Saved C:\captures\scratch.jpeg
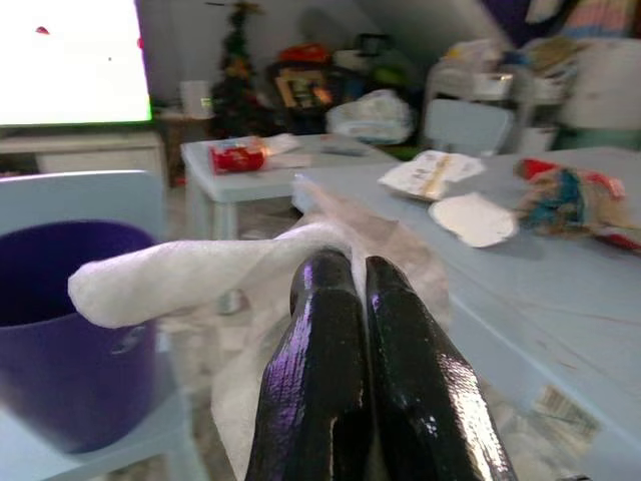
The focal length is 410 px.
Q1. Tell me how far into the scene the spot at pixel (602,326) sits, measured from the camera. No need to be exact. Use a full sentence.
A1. The estimated depth of the spot at pixel (602,326) from the camera is 298 mm.

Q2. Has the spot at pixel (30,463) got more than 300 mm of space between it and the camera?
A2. Yes.

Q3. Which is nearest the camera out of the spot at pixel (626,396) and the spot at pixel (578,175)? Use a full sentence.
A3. When the spot at pixel (626,396) and the spot at pixel (578,175) are compared by distance to the camera, the closer is the spot at pixel (626,396).

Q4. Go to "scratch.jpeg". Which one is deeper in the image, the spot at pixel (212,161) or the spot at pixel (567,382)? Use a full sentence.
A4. In terms of distance to the camera, between the spot at pixel (567,382) and the spot at pixel (212,161) the larger belongs to the spot at pixel (212,161).

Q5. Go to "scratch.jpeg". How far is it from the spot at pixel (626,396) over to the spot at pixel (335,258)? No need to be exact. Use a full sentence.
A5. The distance separating the spot at pixel (626,396) and the spot at pixel (335,258) is roughly 247 mm.

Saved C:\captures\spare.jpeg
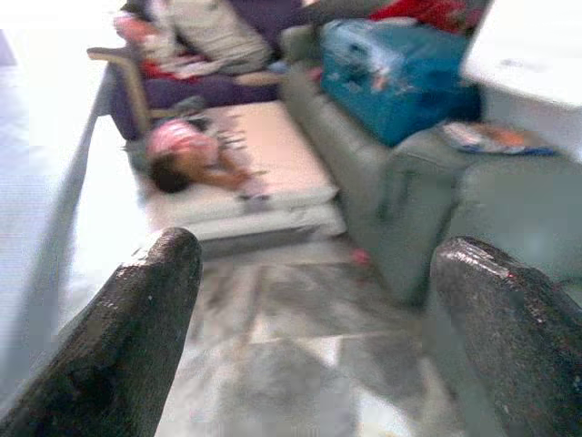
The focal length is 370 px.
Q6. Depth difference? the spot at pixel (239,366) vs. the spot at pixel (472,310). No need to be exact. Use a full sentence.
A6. The spot at pixel (239,366) is more remote from the camera than the spot at pixel (472,310) by 913 mm.

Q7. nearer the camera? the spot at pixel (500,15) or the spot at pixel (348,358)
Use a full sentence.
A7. From the camera's viewpoint, the closer of the spot at pixel (500,15) and the spot at pixel (348,358) is the spot at pixel (500,15).

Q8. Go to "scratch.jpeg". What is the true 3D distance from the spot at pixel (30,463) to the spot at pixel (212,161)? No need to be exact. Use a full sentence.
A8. The Euclidean distance from the spot at pixel (30,463) to the spot at pixel (212,161) measures 884 mm.

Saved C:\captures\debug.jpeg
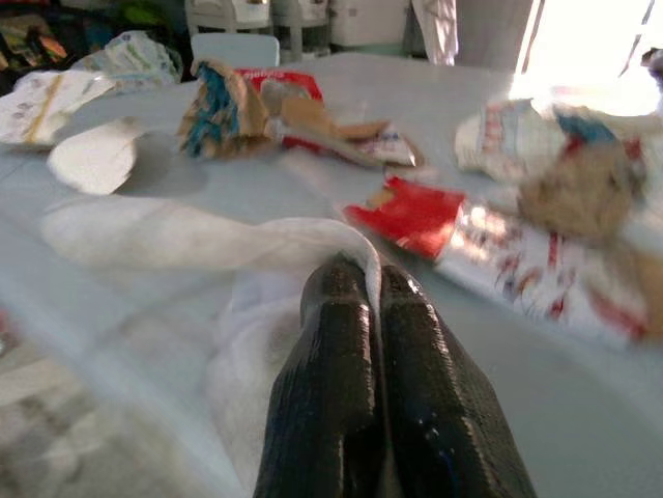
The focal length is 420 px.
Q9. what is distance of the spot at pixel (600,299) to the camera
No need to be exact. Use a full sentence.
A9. The distance from the camera to the spot at pixel (600,299) comes out to 195 mm.

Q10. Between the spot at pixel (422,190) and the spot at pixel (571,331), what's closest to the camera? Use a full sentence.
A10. Of the spot at pixel (422,190) and the spot at pixel (571,331), nearest the camera position is the spot at pixel (571,331).

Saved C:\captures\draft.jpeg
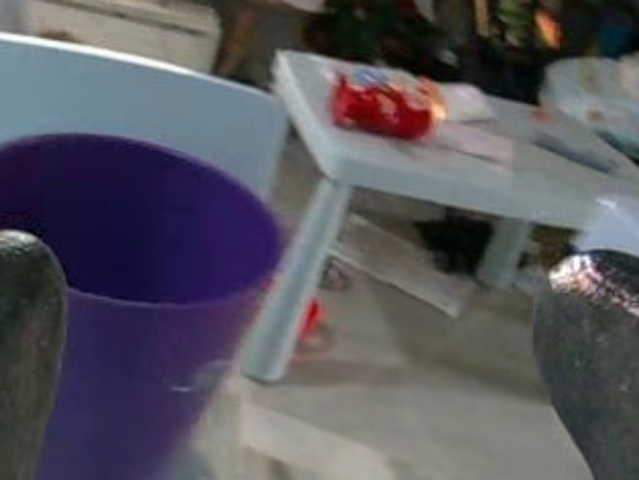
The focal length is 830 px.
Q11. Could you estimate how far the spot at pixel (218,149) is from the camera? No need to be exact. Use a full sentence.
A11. From the lens, the spot at pixel (218,149) is about 909 mm away.

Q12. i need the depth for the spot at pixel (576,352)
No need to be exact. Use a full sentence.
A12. The distance from the camera to the spot at pixel (576,352) comes out to 96 mm.

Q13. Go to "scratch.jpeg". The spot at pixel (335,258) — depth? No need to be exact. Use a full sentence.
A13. The camera is separated from the spot at pixel (335,258) by 90 mm.

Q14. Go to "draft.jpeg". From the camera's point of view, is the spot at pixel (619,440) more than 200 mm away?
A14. No.

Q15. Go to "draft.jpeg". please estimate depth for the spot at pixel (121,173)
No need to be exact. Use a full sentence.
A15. In camera coordinates, the spot at pixel (121,173) has a depth of 819 mm.

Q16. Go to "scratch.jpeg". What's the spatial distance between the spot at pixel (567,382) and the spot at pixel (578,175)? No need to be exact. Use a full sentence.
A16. The Euclidean distance from the spot at pixel (567,382) to the spot at pixel (578,175) measures 243 mm.

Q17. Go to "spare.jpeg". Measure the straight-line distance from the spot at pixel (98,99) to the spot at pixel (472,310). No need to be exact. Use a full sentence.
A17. The distance from the spot at pixel (98,99) to the spot at pixel (472,310) is 637 mm.

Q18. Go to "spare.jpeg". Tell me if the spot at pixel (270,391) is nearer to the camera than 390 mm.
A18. No.

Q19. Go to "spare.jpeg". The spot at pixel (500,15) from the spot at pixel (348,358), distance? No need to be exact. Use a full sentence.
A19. A string stretched from the spot at pixel (500,15) to the spot at pixel (348,358) would measure 918 mm.

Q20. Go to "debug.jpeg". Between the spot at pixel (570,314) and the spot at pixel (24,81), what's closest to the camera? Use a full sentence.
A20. Of the two, the spot at pixel (570,314) and the spot at pixel (24,81), the one nearest the camera is the spot at pixel (570,314).

